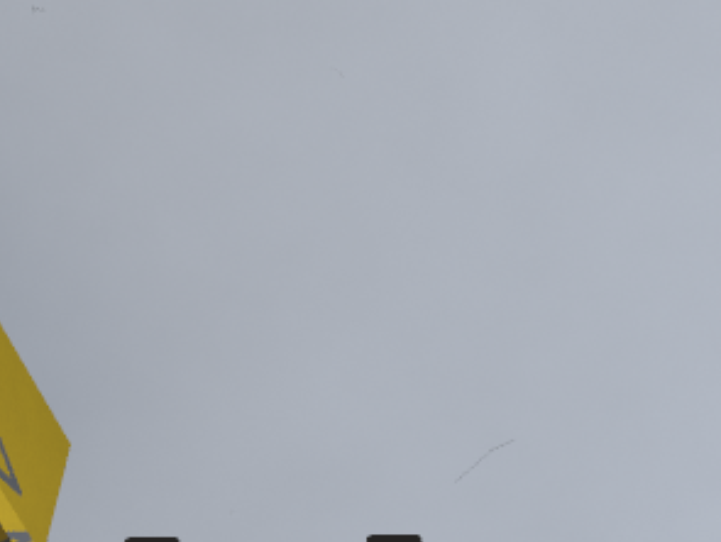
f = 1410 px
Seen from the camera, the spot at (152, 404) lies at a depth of 29.1 cm.
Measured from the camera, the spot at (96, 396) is 29.0 cm away.
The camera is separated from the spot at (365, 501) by 30.6 cm.
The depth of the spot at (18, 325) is 28.0 cm.
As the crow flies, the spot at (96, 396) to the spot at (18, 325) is 2.3 cm.
